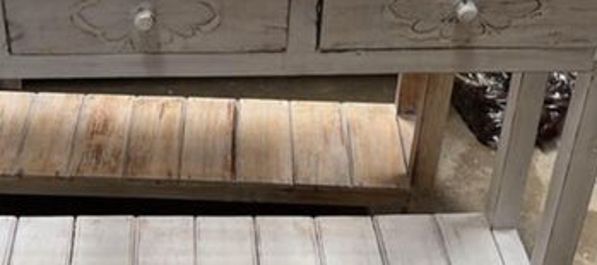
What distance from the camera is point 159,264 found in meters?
1.64

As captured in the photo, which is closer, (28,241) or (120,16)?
(120,16)

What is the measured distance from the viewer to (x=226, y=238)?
171 cm

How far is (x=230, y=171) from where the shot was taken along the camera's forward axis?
6.07 ft

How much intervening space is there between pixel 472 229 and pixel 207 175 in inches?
19.1

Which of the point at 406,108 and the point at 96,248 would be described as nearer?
the point at 96,248

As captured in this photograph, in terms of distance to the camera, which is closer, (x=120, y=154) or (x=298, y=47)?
(x=298, y=47)

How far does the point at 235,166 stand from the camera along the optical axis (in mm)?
1866

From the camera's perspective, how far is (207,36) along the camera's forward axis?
46.4 inches

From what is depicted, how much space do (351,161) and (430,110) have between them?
0.19 meters

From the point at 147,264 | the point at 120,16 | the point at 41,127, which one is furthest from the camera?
the point at 41,127

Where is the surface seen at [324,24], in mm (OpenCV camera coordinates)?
(30, -130, 1188)

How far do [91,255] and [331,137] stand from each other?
579mm

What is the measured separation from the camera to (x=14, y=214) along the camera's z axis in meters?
1.99

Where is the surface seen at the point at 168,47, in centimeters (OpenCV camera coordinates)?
(-16, -10, 118)

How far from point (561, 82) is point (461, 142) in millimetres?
273

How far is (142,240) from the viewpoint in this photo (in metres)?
1.69

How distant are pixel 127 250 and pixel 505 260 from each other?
64 cm

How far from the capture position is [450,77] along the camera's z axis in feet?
5.70

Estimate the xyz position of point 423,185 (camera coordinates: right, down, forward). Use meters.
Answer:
(0.25, 0.11, 2.02)

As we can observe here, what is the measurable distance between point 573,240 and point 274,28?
0.58 metres

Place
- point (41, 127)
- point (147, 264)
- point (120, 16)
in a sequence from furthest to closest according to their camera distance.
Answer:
point (41, 127), point (147, 264), point (120, 16)

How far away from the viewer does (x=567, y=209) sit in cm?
143
